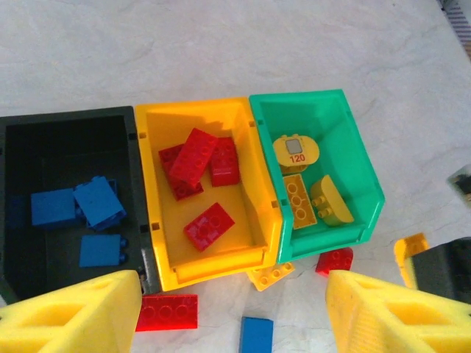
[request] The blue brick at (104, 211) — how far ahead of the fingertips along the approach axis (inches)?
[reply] 6.2in
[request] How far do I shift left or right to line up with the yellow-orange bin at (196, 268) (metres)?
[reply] left 0.034m
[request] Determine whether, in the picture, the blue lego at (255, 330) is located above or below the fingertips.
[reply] below
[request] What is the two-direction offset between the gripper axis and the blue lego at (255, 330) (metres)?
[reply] right 0.025m, down 0.202m
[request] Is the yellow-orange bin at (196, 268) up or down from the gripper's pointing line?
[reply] down
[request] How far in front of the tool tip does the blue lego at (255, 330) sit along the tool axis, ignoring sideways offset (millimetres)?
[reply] 131mm
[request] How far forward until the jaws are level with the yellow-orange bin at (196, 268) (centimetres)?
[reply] 14.6cm
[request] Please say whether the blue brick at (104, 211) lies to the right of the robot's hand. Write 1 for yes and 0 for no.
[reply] 0
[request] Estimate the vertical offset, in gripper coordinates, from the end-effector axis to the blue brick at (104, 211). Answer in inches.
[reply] down 2.9in
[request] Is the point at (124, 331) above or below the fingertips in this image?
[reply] below
